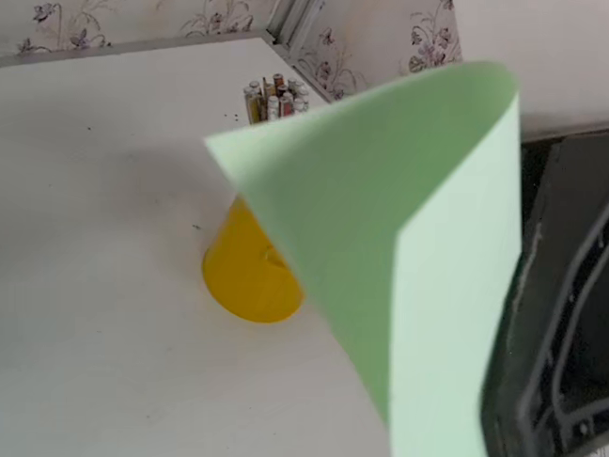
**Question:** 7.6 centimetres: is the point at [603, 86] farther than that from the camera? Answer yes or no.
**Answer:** yes

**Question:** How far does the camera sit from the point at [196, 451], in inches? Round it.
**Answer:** 19

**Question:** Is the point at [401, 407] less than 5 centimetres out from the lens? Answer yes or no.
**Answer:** no

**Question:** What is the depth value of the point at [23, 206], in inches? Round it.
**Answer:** 22

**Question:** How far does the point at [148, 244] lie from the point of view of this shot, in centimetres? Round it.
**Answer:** 58

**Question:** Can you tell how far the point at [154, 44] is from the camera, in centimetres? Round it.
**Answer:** 80

